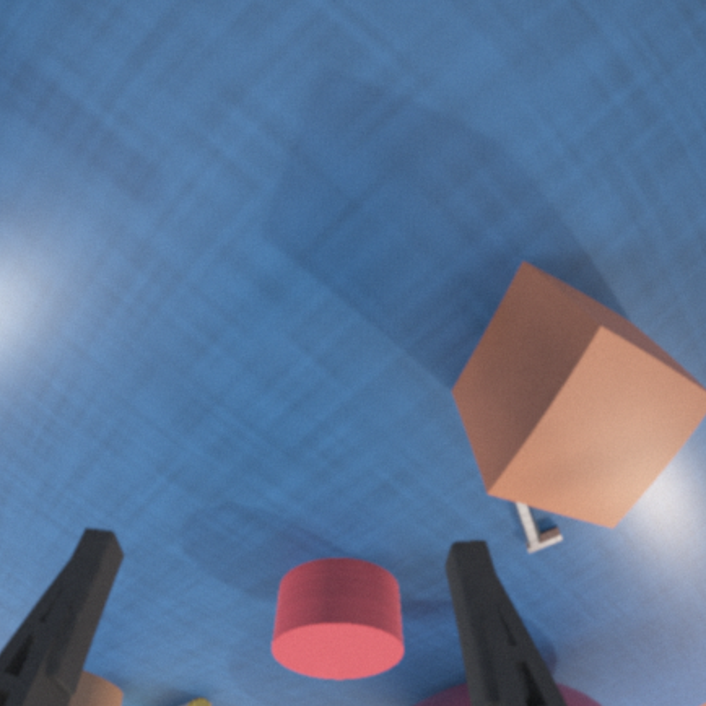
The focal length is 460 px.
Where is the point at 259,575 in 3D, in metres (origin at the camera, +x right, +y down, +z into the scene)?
(-0.041, 0.100, 0.187)

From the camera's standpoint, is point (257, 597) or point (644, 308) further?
point (257, 597)

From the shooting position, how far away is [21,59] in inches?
3.60

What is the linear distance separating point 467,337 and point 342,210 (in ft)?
0.172

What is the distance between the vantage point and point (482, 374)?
0.128 metres

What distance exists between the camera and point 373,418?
0.149 metres

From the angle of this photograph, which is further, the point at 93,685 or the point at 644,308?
the point at 93,685

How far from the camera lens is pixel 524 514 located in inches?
6.41

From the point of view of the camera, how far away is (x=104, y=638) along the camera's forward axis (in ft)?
0.743

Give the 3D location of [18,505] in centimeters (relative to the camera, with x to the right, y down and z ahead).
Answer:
(-16.0, 7.0, 17.0)

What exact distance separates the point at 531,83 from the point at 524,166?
0.077 feet

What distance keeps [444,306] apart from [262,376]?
59 mm

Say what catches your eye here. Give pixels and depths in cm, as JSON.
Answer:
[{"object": "block", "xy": [573, 402], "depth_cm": 9.1}, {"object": "cylinder", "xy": [339, 618], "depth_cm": 15.3}, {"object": "hex key", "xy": [531, 529], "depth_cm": 16.7}]

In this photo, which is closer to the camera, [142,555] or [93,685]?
[142,555]

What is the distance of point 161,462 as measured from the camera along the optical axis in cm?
15.7

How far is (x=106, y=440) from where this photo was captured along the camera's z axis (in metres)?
0.152

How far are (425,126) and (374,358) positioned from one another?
0.069 m

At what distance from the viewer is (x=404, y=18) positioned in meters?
0.096
